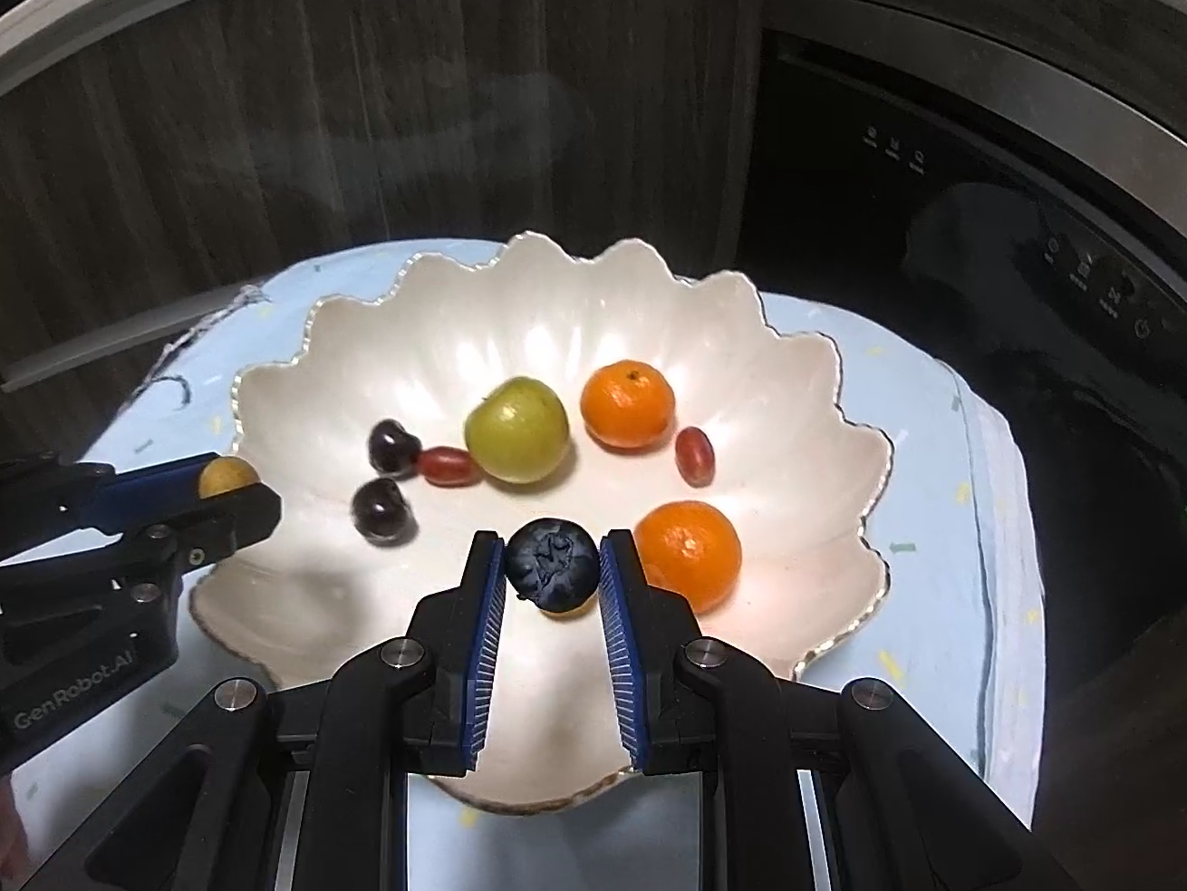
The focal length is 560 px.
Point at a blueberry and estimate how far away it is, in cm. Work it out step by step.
Pixel: (552, 561)
Edge pixels: (528, 524), (580, 608)
Apparent size = sqrt((580 - 528)^2 + (608 - 524)^2) = 99 px
Physical size: about 2.2 cm
Depth = focal length * physical size / apparent size = 560 * 2.2 / 99 = 12.4 cm
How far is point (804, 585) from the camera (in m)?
0.185
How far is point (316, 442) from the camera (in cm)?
26.4
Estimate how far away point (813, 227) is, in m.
0.490
